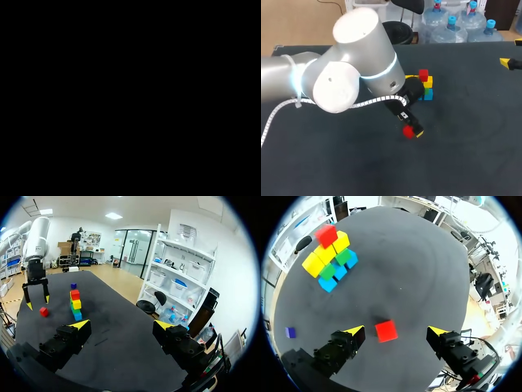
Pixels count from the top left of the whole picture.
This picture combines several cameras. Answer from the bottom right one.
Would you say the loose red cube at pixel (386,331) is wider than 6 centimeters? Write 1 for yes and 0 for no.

0

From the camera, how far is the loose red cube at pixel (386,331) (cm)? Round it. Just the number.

13

